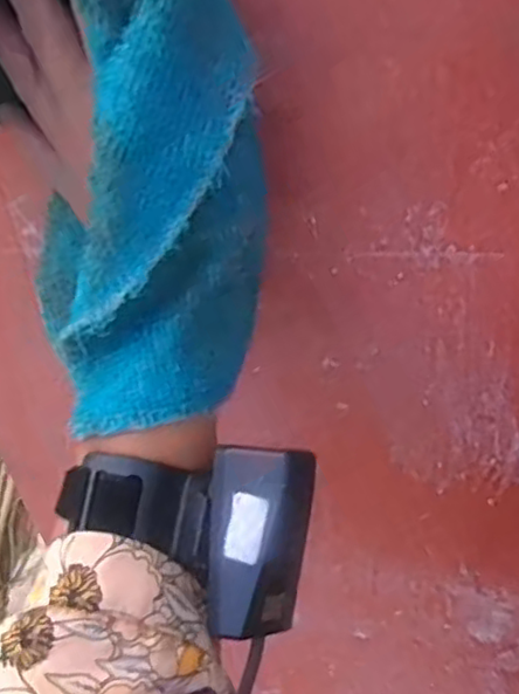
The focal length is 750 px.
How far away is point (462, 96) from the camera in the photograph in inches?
12.15

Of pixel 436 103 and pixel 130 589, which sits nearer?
pixel 130 589

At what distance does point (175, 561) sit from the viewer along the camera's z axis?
0.886 ft

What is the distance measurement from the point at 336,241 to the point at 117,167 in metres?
0.138

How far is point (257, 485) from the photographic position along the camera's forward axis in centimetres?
25.9

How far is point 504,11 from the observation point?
29.0cm

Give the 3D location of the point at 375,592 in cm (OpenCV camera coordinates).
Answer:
(8.1, 17.1, 49.7)

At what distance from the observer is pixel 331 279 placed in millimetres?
373

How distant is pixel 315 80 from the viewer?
322mm

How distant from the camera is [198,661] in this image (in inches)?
9.95

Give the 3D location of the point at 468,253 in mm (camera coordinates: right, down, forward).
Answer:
(93, -39, 344)

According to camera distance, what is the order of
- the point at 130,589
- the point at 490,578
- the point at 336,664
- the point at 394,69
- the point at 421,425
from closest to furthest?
the point at 130,589 → the point at 394,69 → the point at 421,425 → the point at 490,578 → the point at 336,664

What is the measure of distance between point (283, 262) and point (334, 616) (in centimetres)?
28.4

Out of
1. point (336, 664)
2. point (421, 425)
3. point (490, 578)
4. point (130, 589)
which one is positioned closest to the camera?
point (130, 589)

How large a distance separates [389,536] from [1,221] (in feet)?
0.956

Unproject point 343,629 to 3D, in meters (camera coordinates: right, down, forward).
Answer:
(0.063, 0.211, 0.533)

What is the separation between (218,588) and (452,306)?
180mm

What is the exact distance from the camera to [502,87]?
0.303 meters

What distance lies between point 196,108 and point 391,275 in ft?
0.451

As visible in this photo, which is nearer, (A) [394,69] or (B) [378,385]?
(A) [394,69]

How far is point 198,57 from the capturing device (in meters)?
0.263

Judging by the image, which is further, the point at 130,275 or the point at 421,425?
the point at 421,425

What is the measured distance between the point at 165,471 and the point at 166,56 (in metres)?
0.137
